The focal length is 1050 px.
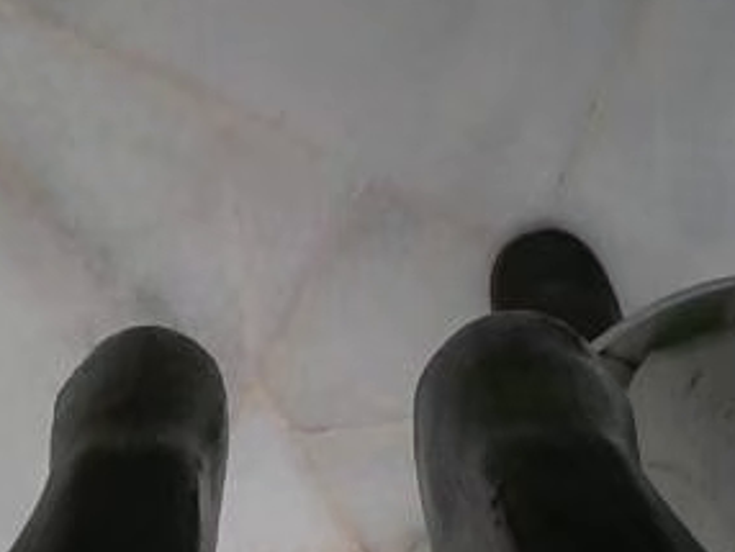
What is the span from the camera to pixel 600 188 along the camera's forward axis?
1.960ft

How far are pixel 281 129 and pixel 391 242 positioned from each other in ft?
0.294

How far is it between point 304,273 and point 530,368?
52.1 cm

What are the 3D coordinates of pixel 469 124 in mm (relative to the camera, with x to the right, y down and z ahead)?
(55, -83, 595)

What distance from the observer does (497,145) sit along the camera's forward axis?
0.596 m

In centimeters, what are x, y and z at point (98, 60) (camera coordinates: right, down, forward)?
(-15.4, -12.4, 59.6)

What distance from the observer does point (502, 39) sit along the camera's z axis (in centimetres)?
59.0

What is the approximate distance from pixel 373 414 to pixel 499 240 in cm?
12.4

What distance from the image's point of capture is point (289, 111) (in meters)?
0.596

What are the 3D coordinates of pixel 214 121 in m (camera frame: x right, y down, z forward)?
(-0.088, -0.088, 0.598)

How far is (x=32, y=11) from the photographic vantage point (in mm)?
593

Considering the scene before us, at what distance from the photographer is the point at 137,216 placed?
1.987 ft

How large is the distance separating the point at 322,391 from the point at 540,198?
0.541ft

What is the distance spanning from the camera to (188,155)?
601 mm

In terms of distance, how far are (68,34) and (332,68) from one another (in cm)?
15.3

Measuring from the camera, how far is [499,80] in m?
0.592

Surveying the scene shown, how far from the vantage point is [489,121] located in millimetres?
595

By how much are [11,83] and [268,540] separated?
0.312m
